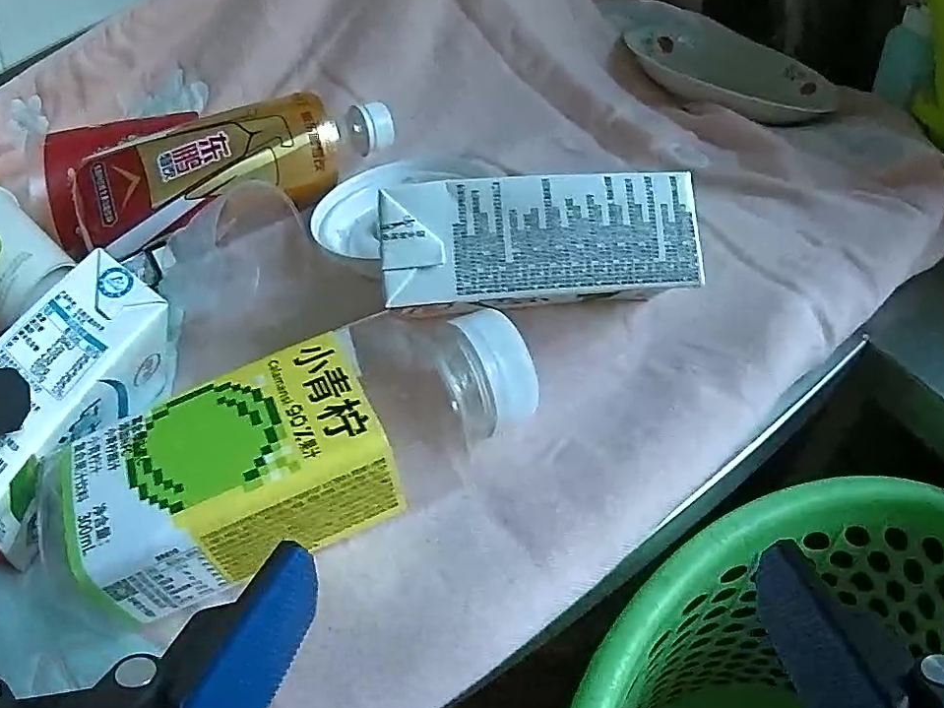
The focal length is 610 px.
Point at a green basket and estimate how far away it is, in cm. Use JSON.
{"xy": [829, 492], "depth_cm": 23.7}
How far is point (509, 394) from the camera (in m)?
0.185
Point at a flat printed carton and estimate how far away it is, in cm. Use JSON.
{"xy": [553, 241], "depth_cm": 19.1}
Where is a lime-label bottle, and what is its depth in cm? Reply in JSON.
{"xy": [238, 463], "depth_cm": 14.8}
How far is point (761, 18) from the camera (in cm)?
51.6
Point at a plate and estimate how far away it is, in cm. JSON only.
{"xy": [730, 69], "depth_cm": 46.0}
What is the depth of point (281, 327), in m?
0.247
